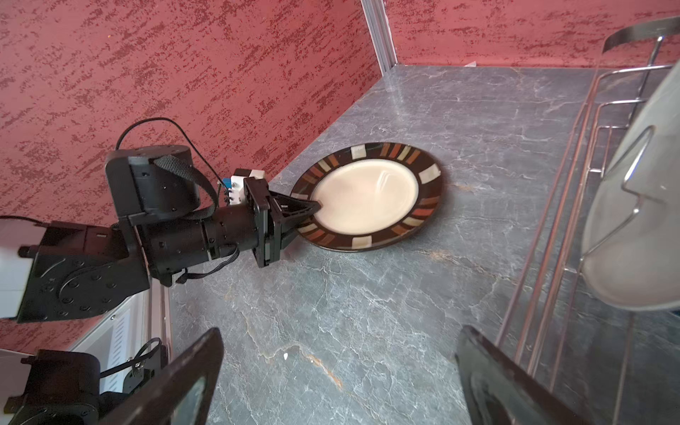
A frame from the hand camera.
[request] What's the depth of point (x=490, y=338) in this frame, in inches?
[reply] 8.5 inches
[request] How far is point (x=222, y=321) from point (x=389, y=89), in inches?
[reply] 21.7 inches
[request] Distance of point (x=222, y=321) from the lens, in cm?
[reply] 36.3 centimeters
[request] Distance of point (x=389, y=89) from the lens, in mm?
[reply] 561 millimeters
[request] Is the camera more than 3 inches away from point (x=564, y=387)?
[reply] yes
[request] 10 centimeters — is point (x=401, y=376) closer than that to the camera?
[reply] no
